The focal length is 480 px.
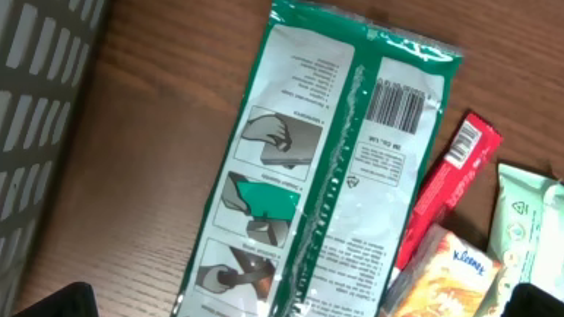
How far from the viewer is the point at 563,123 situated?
350 millimetres

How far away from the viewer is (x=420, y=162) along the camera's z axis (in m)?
0.325

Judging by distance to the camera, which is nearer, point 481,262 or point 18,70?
point 18,70

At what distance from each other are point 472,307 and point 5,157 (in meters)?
0.292

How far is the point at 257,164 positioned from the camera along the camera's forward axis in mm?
322

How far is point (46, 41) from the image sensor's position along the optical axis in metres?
0.219

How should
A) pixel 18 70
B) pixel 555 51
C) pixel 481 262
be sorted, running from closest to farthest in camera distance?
1. pixel 18 70
2. pixel 481 262
3. pixel 555 51

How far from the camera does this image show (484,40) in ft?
1.134

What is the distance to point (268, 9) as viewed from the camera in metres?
0.338

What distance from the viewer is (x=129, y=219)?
338mm

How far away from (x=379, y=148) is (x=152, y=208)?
16.3cm

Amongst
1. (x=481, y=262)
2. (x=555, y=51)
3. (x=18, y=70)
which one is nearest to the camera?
(x=18, y=70)

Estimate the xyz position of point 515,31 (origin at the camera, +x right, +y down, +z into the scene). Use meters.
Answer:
(0.176, -0.096, 0.347)

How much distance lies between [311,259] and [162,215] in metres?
0.109

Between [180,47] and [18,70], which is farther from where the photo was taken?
[180,47]

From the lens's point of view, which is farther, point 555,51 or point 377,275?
point 555,51

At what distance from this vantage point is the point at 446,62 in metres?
0.327

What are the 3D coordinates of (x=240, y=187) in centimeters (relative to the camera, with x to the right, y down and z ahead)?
(-2.8, 1.9, 32.2)

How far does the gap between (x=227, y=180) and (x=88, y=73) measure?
4.85 inches

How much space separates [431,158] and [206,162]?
0.162 metres

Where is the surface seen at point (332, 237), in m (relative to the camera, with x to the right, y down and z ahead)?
(0.034, 0.053, 0.323)

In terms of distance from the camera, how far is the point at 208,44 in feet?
1.104

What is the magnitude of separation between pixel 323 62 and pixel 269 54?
0.123 feet
